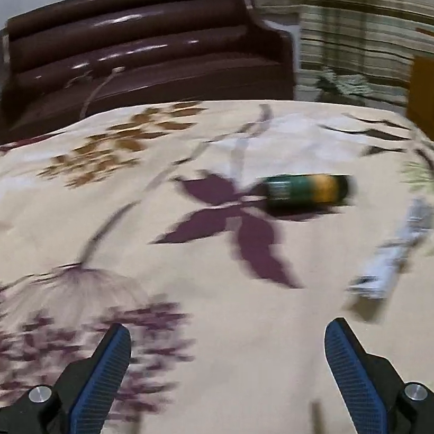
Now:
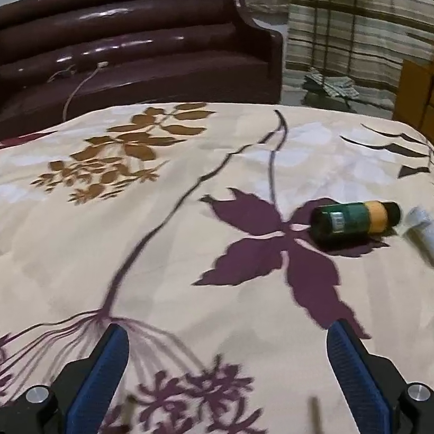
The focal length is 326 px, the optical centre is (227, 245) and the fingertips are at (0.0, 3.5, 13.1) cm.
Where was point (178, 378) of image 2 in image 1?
[130, 311]
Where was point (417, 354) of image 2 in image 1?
[349, 306]
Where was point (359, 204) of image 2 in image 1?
[303, 175]
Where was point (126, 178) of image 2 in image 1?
[116, 166]
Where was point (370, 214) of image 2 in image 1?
[311, 184]
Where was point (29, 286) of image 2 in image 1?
[26, 250]
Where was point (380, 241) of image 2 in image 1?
[328, 209]
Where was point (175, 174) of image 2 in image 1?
[156, 161]
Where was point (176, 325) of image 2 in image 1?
[134, 272]
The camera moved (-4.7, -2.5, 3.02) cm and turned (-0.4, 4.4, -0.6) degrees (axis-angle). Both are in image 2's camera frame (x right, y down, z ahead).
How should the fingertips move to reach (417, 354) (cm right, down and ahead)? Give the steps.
Match in image 1: (349, 306)
Lens distortion: too large to triangulate
Estimated depth ≈ 14.4 cm
Right of the camera ≈ 10.0 cm
Down from the camera ≈ 5.8 cm
Offset = (right, down, depth) - fingertips = (10.0, 5.8, 14.4) - (0.0, 3.5, 13.1) = (10.0, 2.3, 1.3) cm
Between the fingers? no
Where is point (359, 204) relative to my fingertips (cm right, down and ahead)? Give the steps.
Match in image 1: (303, 175)
Lens distortion: significant, but it mostly cancels in the depth
With the camera's turn undone = (303, 175) rotated by (0.4, -4.4, 0.6) degrees = (278, 174)
Disparity in x = 278 - 359 = -81 px
Pixels from centre = 278 - 227 = 51 px
Depth = (focal length * move right - pixels from centre * move ahead) / disparity = (326 * (-4.7) - 51 * 3.02) / (-81) = (-1532.2 - 154.02) / (-81) = -1686.22 / (-81) = 20.8 cm
Right of the camera ≈ 9.0 cm
Down from the camera ≈ -2.8 cm
Offset = (right, down, depth) - fingertips = (9.0, -2.8, 20.8) - (0.0, 3.5, 13.1) = (9.0, -6.3, 7.7) cm
Between the fingers? no
